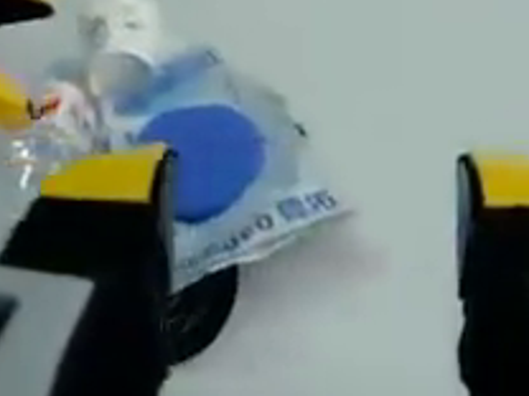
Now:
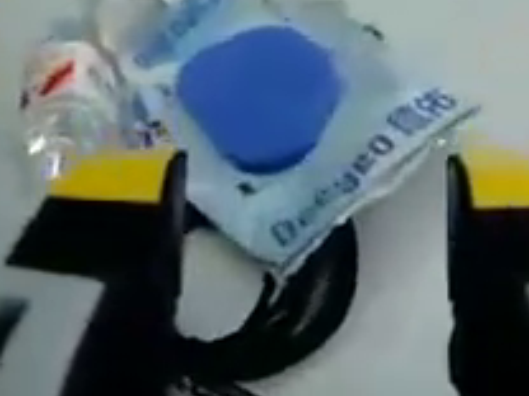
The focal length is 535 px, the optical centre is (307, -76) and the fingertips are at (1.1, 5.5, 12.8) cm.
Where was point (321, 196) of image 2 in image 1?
[210, 249]
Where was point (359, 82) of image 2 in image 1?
[273, 169]
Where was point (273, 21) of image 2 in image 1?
[227, 102]
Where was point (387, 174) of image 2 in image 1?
[262, 245]
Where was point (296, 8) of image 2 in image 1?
[249, 96]
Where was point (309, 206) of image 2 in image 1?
[199, 254]
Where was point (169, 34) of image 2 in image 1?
[146, 93]
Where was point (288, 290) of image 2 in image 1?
[176, 313]
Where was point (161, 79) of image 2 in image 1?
[130, 128]
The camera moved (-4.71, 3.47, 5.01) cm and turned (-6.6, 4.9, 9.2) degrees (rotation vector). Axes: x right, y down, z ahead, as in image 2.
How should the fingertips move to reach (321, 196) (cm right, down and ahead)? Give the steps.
In image 1: (210, 249)
Lens distortion: too large to triangulate
Estimated depth ≈ 17.8 cm
Right of the camera ≈ 0.5 cm
Down from the camera ≈ 10.0 cm
From the fingertips = (right, down, depth) - fingertips = (0.5, 10.0, 17.8) - (1.1, 5.5, 12.8) = (-0.6, 4.5, 5.0) cm
Between the fingers? no
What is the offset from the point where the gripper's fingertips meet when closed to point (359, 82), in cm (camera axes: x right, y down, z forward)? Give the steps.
In image 1: (273, 169)
Lens distortion: large, but it mostly cancels out here
Without the rotation = (273, 169) rotated by (6.6, -4.9, -9.2) degrees = (263, 105)
Disparity in x = 263 - 359 = -96 px
Pixels from centre = 263 - 307 = -44 px
Depth = (focal length * move right - pixels from centre * move ahead) / disparity = (535 * (-4.71) - (-44) * 5.01) / (-96) = (-2519.85 - (-220.44)) / (-96) = -2299.41 / (-96) = 24.0 cm
Right of the camera ≈ 2.4 cm
Down from the camera ≈ 7.3 cm
From the fingertips = (right, down, depth) - fingertips = (2.4, 7.3, 24.0) - (1.1, 5.5, 12.8) = (1.3, 1.8, 11.2) cm
Between the fingers? no
